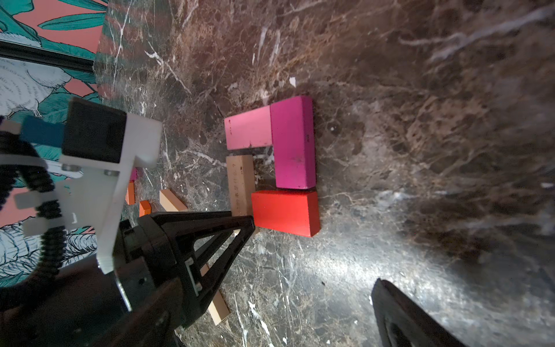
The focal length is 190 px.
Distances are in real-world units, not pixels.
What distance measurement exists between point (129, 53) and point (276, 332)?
510 mm

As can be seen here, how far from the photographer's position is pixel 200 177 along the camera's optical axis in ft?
0.87

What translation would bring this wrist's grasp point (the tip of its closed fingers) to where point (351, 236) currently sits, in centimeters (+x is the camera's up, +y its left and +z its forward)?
(1.3, -5.3, 4.1)

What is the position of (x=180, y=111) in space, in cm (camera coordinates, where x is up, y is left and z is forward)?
(8.8, 13.4, 27.7)

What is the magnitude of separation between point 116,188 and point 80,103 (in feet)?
0.15

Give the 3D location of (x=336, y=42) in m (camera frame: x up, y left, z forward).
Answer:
(0.081, -0.040, 0.124)

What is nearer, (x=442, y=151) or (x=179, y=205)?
(x=442, y=151)

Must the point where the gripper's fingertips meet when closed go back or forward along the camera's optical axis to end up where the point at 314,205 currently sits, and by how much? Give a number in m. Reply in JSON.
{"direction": "forward", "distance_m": 0.049}

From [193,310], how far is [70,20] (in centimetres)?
73.3

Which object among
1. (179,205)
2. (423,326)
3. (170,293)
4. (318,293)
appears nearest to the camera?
(423,326)

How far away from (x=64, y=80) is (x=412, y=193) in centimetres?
94.8

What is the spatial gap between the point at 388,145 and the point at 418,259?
0.208 ft

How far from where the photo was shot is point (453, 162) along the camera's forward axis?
96 mm

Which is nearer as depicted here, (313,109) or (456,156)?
(456,156)

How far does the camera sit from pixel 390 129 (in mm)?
111

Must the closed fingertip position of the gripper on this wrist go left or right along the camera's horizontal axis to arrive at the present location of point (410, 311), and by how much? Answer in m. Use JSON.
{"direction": "right", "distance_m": 0.050}

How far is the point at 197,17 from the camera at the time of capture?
0.22 metres

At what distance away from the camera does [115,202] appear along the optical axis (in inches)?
4.54

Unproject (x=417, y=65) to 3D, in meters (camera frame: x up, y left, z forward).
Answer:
(0.054, -0.073, 0.100)

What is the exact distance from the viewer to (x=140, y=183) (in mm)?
463

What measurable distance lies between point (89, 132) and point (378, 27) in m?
0.17

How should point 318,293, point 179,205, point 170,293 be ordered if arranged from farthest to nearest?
point 179,205, point 318,293, point 170,293

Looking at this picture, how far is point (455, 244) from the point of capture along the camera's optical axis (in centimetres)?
10.0

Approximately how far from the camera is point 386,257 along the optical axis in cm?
12.3

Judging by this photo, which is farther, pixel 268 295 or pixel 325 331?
pixel 268 295

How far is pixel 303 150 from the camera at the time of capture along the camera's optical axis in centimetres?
13.5

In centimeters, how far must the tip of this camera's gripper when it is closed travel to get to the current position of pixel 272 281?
11.3
